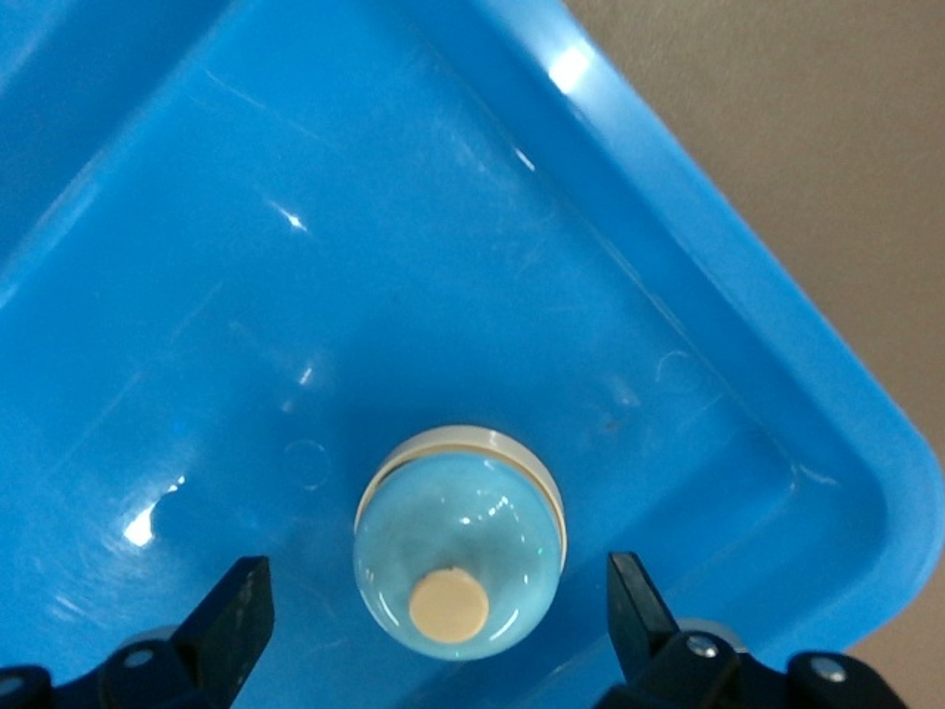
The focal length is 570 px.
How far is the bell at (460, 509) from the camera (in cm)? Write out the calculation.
True size ~ 6.4 cm
Endpoints: (460, 426), (460, 660)
Size in the image = 660 - 426 = 234 px
Depth = focal length * true size / size in the image = 570 * 6.4 / 234 = 15.6 cm
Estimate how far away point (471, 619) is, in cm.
14.4
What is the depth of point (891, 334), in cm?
16.7
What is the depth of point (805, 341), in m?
0.14
